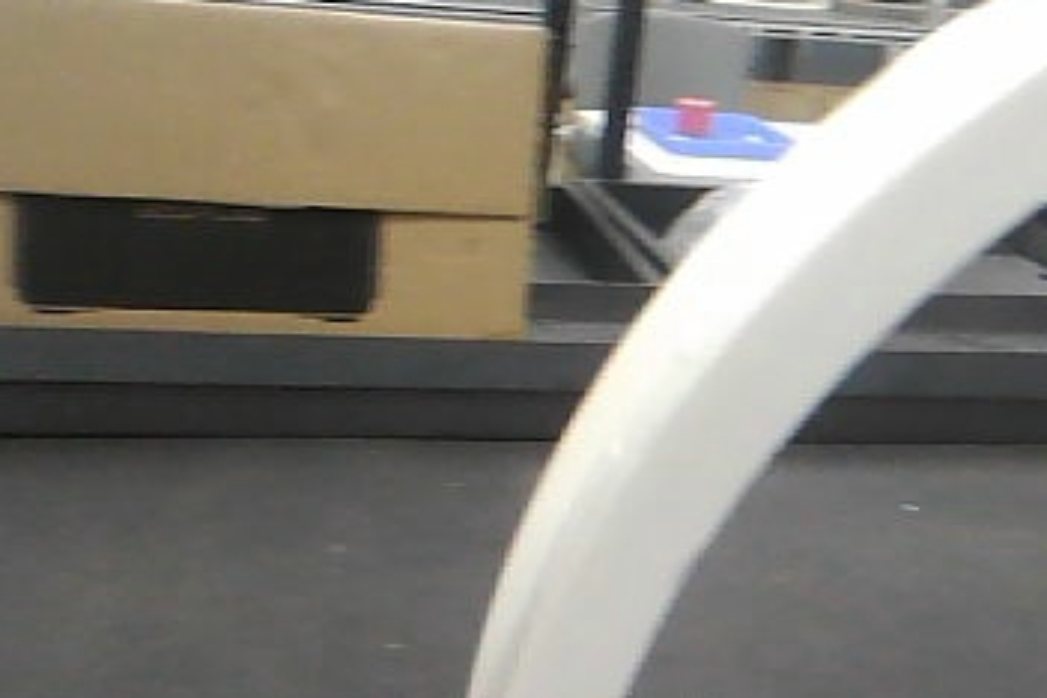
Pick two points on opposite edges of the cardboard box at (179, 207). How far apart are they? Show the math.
Actual size ~ 21.4 cm
Endpoints: (175, 326), (186, 1)
Size in pixels = sqrt((186 - 175)**2 + (326 - 1)**2) = 325 px
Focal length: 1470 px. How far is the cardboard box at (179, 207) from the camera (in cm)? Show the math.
Distance from the camera = focal length * actual size / size in pixels = 1470 * 21.4 / 325 = 96.8 cm
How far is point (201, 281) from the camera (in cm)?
99.6
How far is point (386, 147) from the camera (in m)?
0.990
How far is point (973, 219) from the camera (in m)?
0.083
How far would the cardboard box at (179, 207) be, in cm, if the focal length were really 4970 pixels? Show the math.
Distance from the camera = focal length * actual size / size in pixels = 4970 * 21.4 / 325 = 327.3 cm
